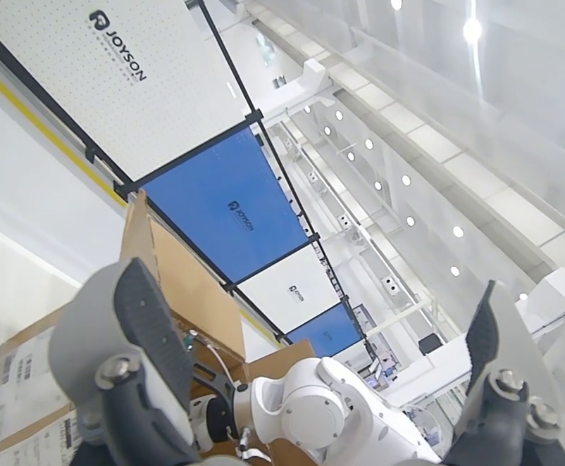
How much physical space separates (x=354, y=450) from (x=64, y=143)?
249.1 centimetres

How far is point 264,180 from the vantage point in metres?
2.947

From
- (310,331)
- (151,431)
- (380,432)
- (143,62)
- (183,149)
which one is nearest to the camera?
(151,431)

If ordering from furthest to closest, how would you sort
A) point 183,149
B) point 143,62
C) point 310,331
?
1. point 310,331
2. point 183,149
3. point 143,62

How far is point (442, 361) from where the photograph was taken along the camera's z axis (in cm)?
543.9

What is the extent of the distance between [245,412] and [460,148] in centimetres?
676.9

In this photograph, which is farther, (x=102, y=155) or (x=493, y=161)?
(x=493, y=161)

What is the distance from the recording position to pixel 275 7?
8504 mm

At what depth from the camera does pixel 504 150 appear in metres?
5.274

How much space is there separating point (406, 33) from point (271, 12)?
12.708 ft

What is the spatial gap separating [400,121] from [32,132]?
6.234 metres

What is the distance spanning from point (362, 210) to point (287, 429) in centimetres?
794.4

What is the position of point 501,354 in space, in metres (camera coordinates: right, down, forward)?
(0.059, 0.033, 0.082)

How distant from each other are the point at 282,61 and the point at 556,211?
6.539 metres

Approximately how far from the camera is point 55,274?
541 mm

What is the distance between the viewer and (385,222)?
7.899 m

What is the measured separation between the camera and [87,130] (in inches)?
89.66

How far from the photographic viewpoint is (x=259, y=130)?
2.665 meters

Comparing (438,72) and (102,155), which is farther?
(438,72)

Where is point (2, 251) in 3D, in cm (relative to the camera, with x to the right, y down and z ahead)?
(-37.8, 2.5, 47.6)

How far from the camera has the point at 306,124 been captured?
8657 mm

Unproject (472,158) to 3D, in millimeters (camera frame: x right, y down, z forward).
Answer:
(3400, -1352, 5836)
